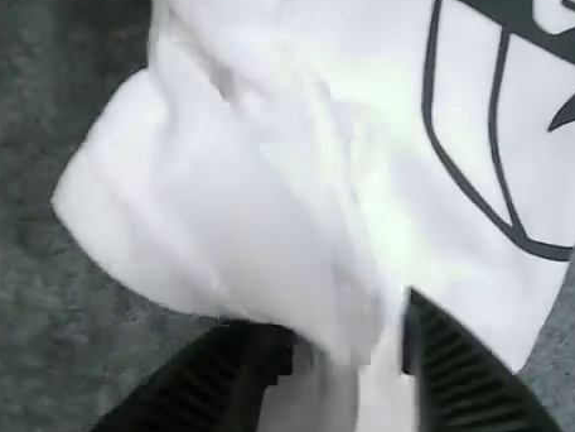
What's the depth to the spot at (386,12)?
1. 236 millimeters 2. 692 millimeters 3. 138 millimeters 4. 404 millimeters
3
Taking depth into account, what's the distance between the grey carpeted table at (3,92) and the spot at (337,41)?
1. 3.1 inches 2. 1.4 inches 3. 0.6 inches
1
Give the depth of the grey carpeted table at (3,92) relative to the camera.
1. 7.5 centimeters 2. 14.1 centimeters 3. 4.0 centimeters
2
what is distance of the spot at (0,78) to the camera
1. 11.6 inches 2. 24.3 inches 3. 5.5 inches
3
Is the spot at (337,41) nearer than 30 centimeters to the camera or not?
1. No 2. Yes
2
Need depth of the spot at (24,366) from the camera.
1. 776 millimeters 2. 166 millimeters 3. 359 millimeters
2
